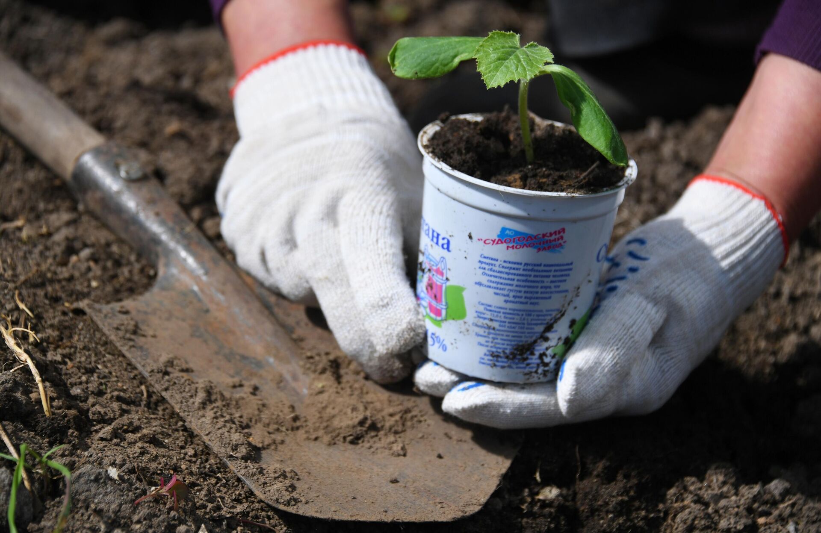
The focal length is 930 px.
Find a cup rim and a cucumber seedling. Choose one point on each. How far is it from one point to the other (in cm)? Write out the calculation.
Cup rim: at (505, 188), depth ≈ 35.9 cm
Cucumber seedling: at (507, 69), depth ≈ 35.6 cm
Offset across the image ≈ 4.5 cm
Depth offset = 35.9 − 35.6 = 0.3 cm
Straight-line distance = √(offset across the image² + depth offset²) = √(4.5² + 0.3²) = 4.5 cm
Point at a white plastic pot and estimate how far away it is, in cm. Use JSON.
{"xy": [507, 269], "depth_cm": 37.8}
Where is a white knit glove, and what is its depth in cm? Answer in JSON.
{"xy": [641, 313], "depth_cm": 42.1}
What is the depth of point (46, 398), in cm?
38.9
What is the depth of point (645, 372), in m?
0.424
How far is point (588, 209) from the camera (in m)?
0.366
